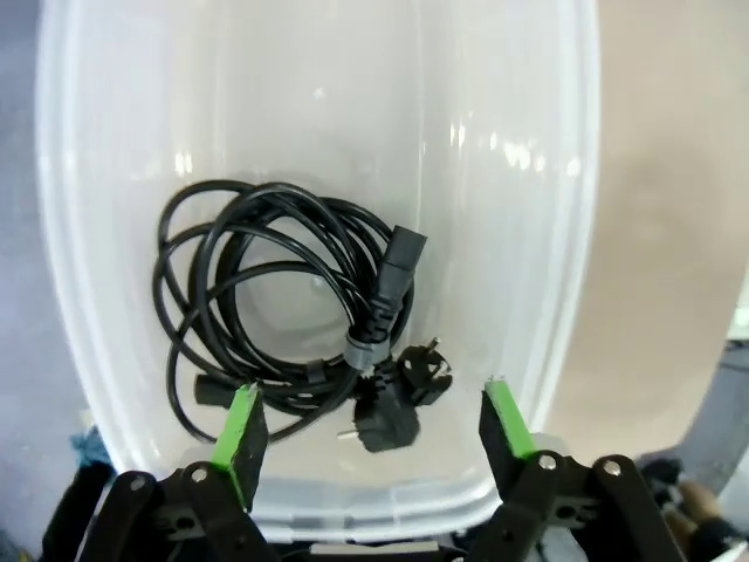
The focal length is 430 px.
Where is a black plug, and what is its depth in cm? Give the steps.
Pixel: (425, 369)
Endpoints: (416, 345), (435, 399)
Span in pixels = √((435 − 416)² + (399 − 345)²) = 57 px
Actual span ≈ 3.5 cm
Distance from the camera = focal length × actual span / span in pixels = 430 × 3.5 / 57 = 26.4 cm
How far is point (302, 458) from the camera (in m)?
0.242
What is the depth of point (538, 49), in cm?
15.6
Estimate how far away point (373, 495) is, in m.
0.221
